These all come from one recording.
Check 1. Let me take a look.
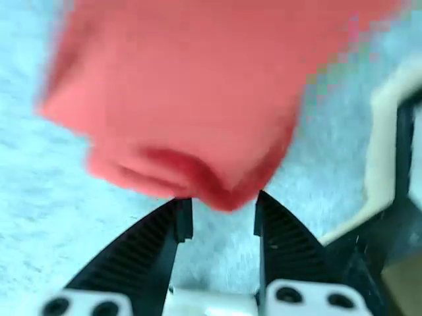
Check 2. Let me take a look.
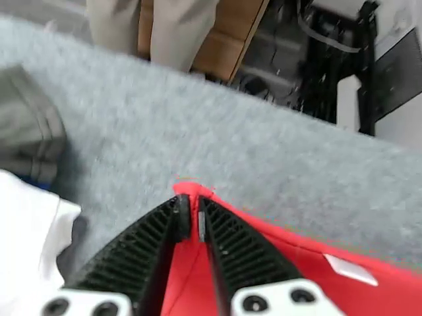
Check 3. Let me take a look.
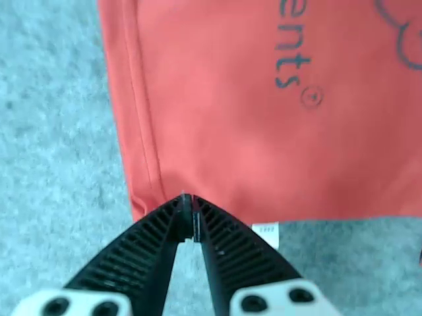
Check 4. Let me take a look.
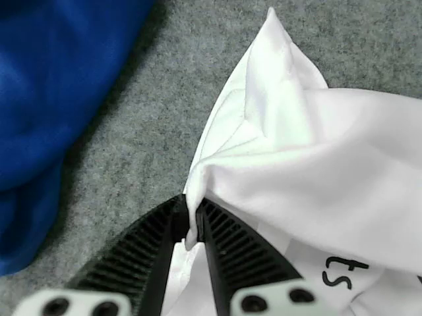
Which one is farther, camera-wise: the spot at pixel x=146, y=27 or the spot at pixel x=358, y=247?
the spot at pixel x=146, y=27
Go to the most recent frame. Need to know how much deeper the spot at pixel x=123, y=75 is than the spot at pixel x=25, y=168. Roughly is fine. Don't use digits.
three centimetres
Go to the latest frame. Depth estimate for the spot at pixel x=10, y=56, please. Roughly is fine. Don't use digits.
thirteen centimetres
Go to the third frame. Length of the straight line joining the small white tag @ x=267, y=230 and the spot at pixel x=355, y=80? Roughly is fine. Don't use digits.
ten centimetres
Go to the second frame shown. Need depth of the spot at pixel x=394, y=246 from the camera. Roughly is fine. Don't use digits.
twenty-nine centimetres
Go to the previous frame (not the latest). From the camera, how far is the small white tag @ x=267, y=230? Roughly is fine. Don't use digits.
nineteen centimetres
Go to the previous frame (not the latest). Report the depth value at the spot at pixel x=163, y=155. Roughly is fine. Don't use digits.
seventeen centimetres
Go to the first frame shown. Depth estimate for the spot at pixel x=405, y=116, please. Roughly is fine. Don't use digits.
sixteen centimetres
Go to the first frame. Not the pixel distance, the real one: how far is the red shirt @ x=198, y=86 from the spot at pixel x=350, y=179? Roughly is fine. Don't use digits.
eleven centimetres
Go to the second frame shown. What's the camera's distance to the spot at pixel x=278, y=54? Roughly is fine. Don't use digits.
one hundred thirty centimetres
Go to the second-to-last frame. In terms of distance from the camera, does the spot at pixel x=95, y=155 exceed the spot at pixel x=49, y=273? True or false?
false
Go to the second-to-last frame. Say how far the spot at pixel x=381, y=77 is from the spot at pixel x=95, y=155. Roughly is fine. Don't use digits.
sixteen centimetres
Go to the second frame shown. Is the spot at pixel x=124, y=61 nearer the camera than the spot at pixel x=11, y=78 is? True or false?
false
